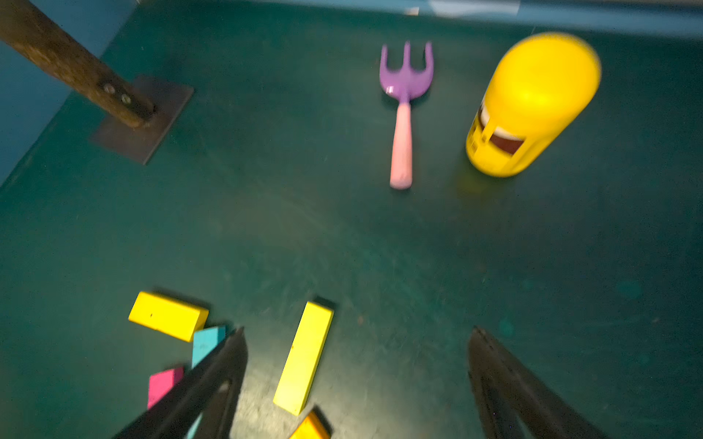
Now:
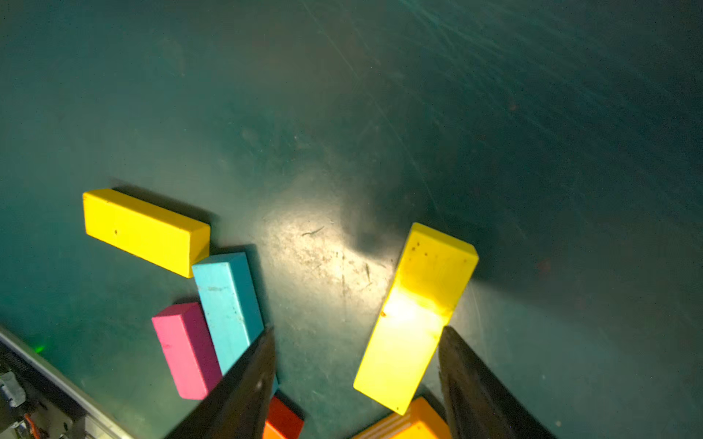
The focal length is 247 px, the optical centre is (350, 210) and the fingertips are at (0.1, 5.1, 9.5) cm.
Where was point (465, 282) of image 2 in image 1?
[325, 324]
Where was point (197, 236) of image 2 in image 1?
[202, 315]
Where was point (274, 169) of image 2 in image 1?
[252, 280]
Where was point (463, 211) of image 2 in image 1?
[328, 295]
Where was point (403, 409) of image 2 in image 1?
[298, 410]
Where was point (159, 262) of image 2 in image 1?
[173, 332]
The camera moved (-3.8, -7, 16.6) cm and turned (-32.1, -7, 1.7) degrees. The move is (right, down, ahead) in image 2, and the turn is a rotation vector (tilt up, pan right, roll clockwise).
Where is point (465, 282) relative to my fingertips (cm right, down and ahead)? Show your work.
Match in image 1: (325, 324)
Lens distortion: small
Without the rotation = (325, 324) rotated by (32.1, 7, -1.7) degrees = (358, 178)
Disparity in x = 358 − 465 = -107 px
Pixels from centre = 358 − 350 = 8 px
Depth = (focal length × move right − pixels from centre × move ahead) / disparity = (247 × (-3.8) − 8 × 16.6) / (-107) = (-938.6 − 132.8) / (-107) = -1071.4 / (-107) = 10.0 cm
Right of the camera ≈ 4.7 cm
Down from the camera ≈ 2.7 cm
From the fingertips = (right, down, depth) − fingertips = (4.7, 2.7, 10.0) − (0.1, 5.1, 9.5) = (4.6, -2.4, 0.5) cm
Would the fingertips close on that exact spot? no
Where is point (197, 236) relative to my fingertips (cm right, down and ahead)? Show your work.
Match in image 1: (202, 315)
Lens distortion: small, but non-square pixels can throw off triangulation
Estimated depth ≈ 14.8 cm
Right of the camera ≈ -9.2 cm
Down from the camera ≈ 1.4 cm
From the fingertips = (right, down, depth) − fingertips = (-9.2, 1.4, 14.8) − (0.1, 5.1, 9.5) = (-9.3, -3.7, 5.3) cm
Would the fingertips close on that exact spot? no
